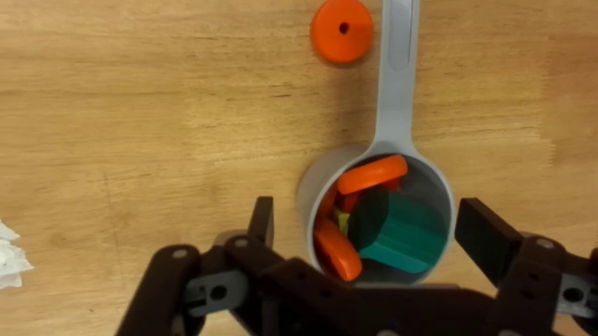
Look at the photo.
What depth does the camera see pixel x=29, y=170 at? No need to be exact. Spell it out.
Nineteen centimetres
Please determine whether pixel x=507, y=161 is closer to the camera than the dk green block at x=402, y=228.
Nope
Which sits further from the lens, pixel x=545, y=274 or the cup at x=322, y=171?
The cup at x=322, y=171
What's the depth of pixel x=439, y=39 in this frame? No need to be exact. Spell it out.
Twenty-three centimetres
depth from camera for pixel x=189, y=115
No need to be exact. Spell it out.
Twenty centimetres
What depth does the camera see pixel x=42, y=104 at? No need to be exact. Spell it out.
Nineteen centimetres
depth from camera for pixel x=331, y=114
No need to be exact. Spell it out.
Twenty-two centimetres
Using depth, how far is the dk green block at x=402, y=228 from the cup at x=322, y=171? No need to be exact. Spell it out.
Five centimetres
